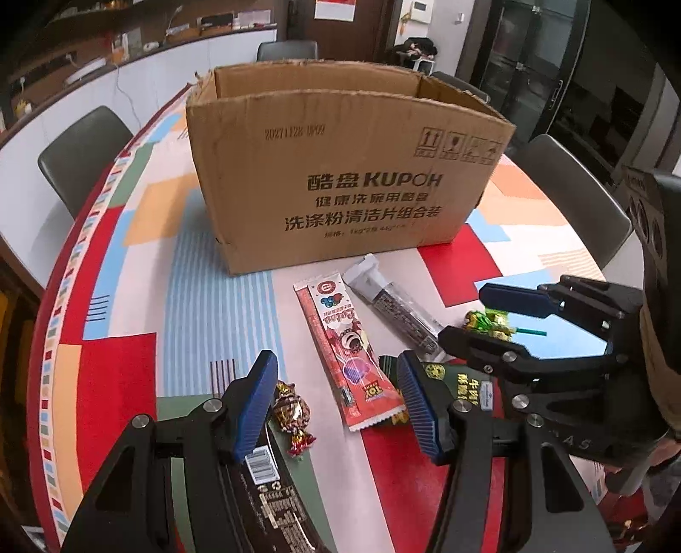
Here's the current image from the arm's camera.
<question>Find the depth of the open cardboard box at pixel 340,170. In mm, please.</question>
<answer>152 millimetres.</answer>
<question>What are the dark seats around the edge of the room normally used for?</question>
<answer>They are normally used for sitting on.</answer>
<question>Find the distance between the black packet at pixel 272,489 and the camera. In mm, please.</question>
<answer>121 millimetres.</answer>
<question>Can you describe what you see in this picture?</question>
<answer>Gripper fingers reach over a table with a colourful patchwork-patterned cloth, where an open cardboard box stands behind several wrapped snacks and candies, with chairs around the table.</answer>
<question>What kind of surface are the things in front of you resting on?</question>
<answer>A table with a patterned cloth</answer>
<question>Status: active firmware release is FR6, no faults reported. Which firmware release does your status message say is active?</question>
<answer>The active firmware release is FR6.</answer>
